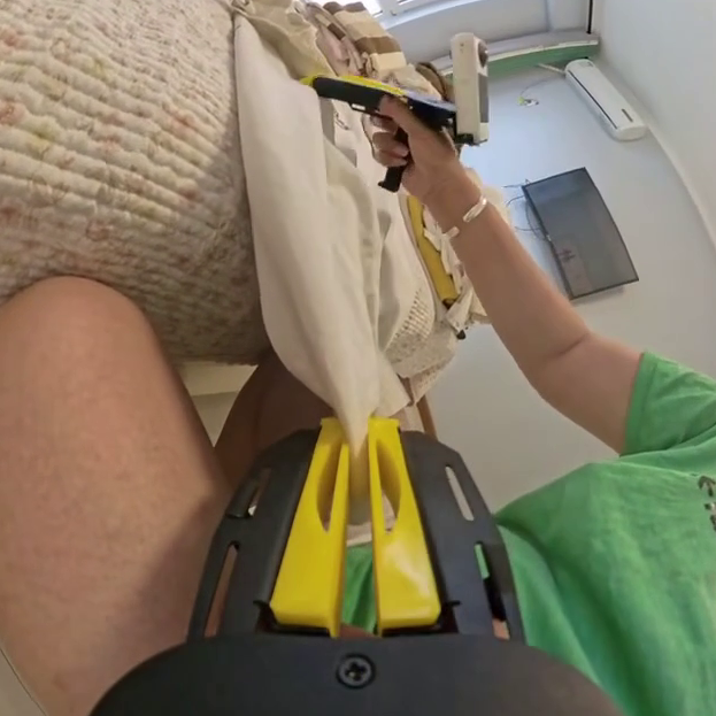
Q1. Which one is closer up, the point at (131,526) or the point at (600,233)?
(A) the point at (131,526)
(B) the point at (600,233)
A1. A

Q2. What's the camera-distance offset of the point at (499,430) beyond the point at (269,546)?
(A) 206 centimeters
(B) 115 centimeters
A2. A

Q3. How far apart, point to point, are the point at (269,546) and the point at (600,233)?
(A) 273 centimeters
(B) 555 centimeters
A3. A

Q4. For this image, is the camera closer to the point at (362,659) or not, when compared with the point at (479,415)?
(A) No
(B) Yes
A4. B

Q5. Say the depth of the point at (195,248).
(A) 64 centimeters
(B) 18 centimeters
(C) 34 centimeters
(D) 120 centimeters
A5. B

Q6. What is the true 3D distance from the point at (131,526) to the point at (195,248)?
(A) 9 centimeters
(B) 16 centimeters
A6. B

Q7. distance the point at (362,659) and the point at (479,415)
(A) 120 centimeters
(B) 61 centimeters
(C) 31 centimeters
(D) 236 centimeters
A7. D

